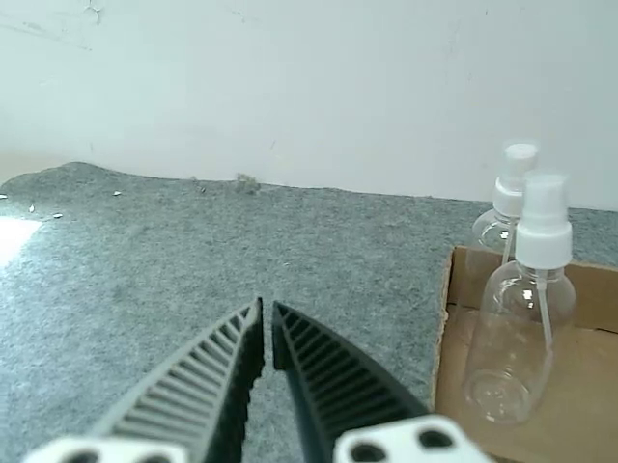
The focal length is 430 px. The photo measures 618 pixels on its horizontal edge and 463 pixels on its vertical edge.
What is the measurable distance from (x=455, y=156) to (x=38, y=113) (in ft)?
1.88

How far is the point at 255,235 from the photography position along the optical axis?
495 mm

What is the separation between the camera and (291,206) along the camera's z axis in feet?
1.74

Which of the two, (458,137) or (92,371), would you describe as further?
(458,137)

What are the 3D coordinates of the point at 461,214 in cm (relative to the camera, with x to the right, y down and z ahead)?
(17.6, -2.3, 50.1)

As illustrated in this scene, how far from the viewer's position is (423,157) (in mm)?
516

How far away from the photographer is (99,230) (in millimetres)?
514

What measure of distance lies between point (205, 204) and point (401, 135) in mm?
252

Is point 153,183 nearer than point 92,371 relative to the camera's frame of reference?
No

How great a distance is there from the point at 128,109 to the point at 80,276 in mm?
245

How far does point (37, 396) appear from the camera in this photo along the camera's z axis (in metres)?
0.34

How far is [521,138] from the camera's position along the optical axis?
0.48 meters

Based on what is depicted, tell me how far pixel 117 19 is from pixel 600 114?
0.54 m

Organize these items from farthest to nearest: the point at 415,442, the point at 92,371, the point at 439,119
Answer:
the point at 439,119, the point at 92,371, the point at 415,442

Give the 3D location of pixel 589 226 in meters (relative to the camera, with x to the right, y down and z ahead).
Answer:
(0.296, -0.009, 0.459)

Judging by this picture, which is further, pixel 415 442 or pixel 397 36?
pixel 397 36

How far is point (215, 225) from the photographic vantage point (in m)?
0.51

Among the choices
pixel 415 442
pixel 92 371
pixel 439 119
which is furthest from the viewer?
pixel 439 119

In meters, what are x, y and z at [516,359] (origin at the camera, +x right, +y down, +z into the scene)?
(0.127, 0.076, 0.267)

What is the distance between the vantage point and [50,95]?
0.60 metres

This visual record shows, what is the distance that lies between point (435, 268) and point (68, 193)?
0.47 metres

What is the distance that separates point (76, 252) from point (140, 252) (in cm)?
7.3

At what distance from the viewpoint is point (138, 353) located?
374 mm
